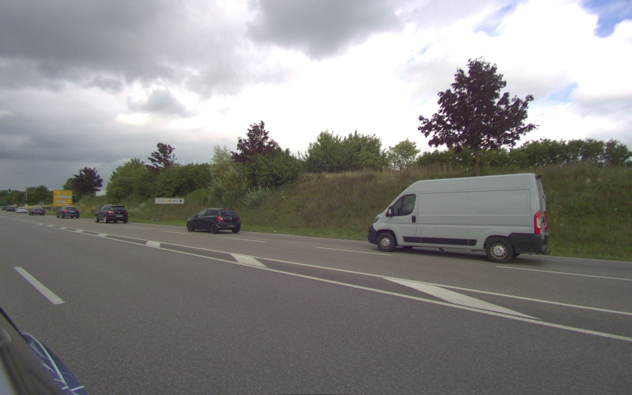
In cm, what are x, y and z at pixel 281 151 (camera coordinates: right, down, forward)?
(-293, -435, 3256)

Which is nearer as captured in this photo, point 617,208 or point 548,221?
point 548,221

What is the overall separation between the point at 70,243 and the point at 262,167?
18.6 m

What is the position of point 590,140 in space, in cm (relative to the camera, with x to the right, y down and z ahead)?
(1713, -334, 2018)

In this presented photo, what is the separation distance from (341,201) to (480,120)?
10285 mm

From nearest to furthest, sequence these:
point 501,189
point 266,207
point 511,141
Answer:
point 501,189 → point 511,141 → point 266,207

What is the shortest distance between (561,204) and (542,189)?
1.83ft

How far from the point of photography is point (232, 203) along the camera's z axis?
30376 millimetres

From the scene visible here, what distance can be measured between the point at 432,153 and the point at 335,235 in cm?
1339

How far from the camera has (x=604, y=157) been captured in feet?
64.8

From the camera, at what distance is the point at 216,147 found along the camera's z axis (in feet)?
112

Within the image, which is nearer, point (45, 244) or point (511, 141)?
point (45, 244)

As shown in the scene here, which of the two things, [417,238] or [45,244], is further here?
[45,244]

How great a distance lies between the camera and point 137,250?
10857 mm

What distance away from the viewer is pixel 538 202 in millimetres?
8573

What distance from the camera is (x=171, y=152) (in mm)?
46631

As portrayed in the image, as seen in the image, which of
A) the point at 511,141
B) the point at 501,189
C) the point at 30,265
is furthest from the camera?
the point at 511,141

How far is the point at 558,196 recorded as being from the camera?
27.3 feet

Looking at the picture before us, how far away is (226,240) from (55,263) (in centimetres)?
712

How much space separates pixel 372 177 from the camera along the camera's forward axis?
25.2 meters

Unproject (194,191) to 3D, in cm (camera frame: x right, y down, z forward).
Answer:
(-1470, -63, 4125)

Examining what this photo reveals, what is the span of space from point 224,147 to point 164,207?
11952 millimetres

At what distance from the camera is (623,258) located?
10168 millimetres
